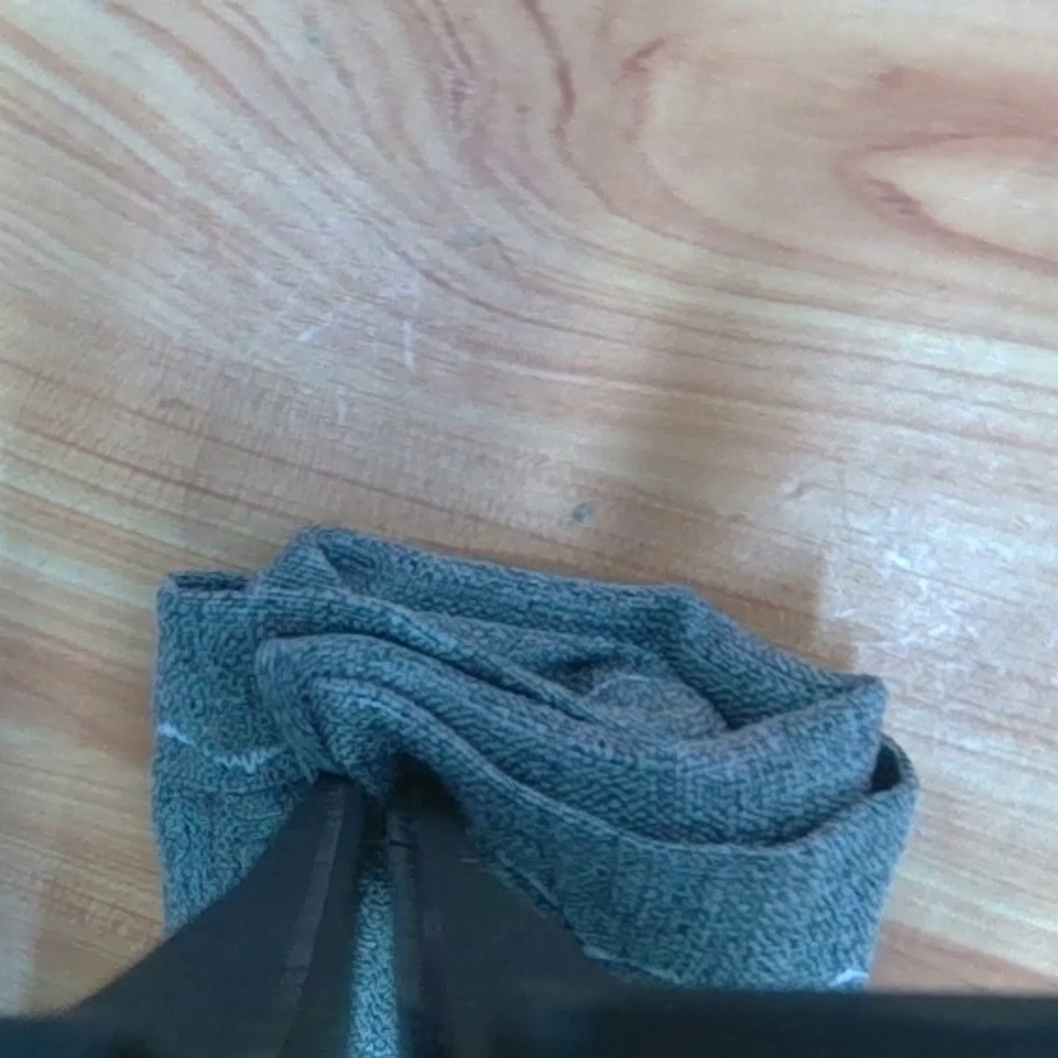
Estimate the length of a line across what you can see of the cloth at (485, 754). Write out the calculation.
Actual size ≈ 9.3 cm
Endpoints: (156, 718), (913, 801)
Size in pixels = √((913 − 156)² + (801 − 718)²) = 762 px
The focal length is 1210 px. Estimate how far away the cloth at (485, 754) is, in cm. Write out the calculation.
Depth = focal length × actual size / size in pixels = 1210 × 9.3 / 762 = 14.8 cm
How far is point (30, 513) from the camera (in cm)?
16.6
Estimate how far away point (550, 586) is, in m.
0.15
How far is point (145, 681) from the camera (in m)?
0.17
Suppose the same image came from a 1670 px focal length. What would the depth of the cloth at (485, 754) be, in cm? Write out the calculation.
Depth = focal length × actual size / size in pixels = 1670 × 9.3 / 762 = 20.4 cm
